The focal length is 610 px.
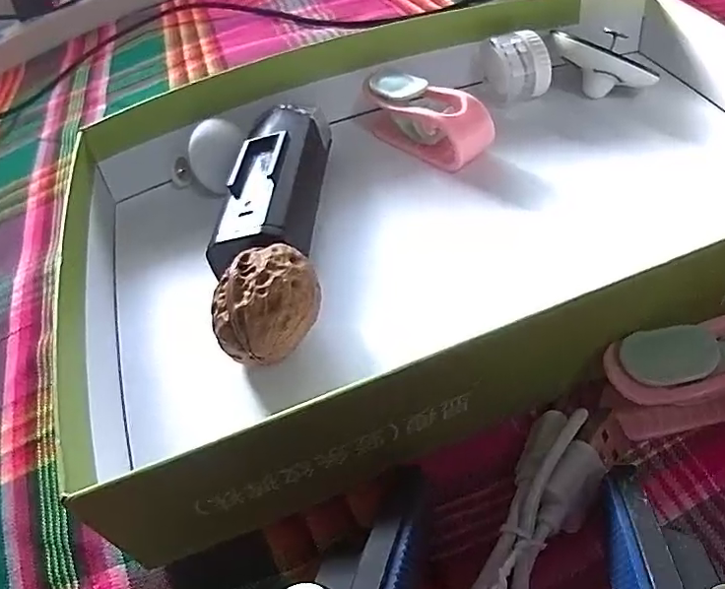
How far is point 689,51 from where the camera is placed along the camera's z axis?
0.211m

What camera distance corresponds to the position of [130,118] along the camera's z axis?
19.7cm

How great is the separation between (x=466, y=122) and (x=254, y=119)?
77 mm

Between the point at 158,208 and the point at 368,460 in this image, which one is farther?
the point at 158,208

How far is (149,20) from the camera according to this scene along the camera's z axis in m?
0.348

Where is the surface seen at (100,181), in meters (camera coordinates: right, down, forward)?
(-0.096, -0.040, 0.202)

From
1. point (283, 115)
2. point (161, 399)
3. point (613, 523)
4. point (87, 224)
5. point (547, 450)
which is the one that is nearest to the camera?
point (613, 523)

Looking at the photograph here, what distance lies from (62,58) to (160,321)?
0.983 feet

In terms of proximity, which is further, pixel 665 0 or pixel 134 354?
pixel 665 0

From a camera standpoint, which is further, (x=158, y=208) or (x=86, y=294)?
(x=158, y=208)

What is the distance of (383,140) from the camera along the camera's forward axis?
0.695ft

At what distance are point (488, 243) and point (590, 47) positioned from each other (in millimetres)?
92

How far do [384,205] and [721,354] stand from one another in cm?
11.0

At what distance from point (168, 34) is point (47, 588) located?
31.1cm

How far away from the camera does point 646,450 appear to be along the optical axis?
0.122 meters

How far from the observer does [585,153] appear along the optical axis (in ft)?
0.636

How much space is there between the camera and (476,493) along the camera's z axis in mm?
123

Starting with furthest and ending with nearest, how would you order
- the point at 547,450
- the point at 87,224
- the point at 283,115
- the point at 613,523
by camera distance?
the point at 283,115 > the point at 87,224 > the point at 547,450 > the point at 613,523

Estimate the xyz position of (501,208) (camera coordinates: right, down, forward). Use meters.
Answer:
(0.042, -0.026, 0.180)

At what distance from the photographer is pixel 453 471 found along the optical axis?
12.8cm

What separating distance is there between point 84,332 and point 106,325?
0.073 feet

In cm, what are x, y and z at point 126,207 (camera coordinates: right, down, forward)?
(-8.9, -3.2, 21.3)

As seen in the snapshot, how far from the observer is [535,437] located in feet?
0.401
